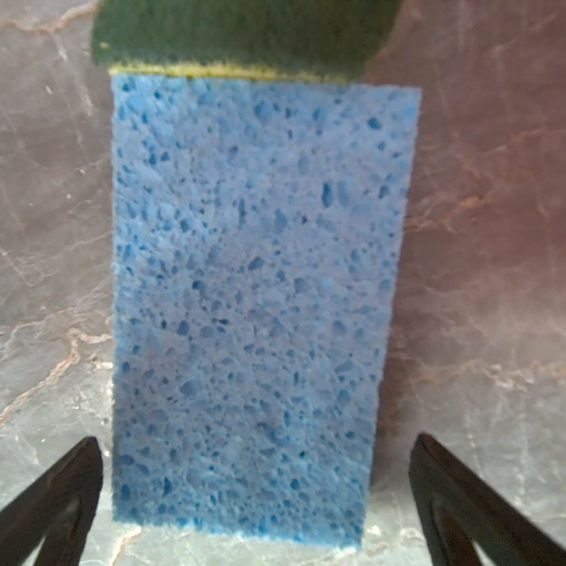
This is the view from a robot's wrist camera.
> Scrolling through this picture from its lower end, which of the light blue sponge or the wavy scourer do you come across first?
the light blue sponge
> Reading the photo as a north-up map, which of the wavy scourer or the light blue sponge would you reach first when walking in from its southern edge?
the light blue sponge
